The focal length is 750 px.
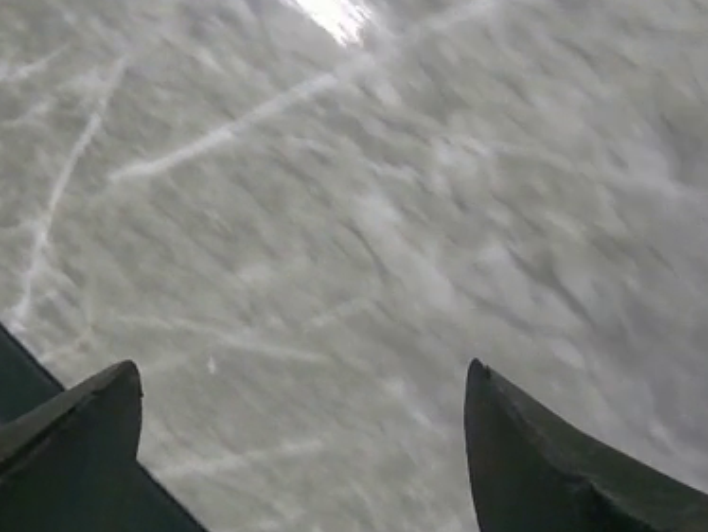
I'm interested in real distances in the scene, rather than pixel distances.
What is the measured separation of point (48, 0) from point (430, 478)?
22.6cm

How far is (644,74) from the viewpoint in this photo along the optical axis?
0.21 m

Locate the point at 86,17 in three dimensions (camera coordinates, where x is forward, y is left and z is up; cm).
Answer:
(26.2, 9.5, 8.8)

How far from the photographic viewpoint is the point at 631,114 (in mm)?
216

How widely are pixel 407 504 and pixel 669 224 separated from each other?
14.8 cm

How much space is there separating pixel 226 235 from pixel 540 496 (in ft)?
0.65

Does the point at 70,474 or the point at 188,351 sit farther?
the point at 188,351

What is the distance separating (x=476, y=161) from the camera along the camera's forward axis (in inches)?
9.29

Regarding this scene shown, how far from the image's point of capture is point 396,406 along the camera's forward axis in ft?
0.92

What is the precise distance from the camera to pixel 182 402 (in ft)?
1.03

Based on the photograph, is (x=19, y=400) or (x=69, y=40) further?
(x=19, y=400)

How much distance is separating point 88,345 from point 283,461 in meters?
0.10

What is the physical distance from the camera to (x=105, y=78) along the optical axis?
26.8cm

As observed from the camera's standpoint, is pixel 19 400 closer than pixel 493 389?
No

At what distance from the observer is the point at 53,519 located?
0.331ft

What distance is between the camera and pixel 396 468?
290mm

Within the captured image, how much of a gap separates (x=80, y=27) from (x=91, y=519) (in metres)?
0.20

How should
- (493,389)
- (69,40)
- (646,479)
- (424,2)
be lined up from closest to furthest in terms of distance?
(646,479), (493,389), (424,2), (69,40)

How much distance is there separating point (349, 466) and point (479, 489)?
0.565ft

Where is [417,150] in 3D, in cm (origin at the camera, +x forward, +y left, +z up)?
(24.1, -2.0, 3.7)

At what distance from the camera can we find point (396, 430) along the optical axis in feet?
0.93

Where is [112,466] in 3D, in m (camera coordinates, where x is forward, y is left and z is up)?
(0.129, 0.043, -0.036)

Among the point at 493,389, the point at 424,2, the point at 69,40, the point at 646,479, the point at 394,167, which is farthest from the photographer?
the point at 69,40
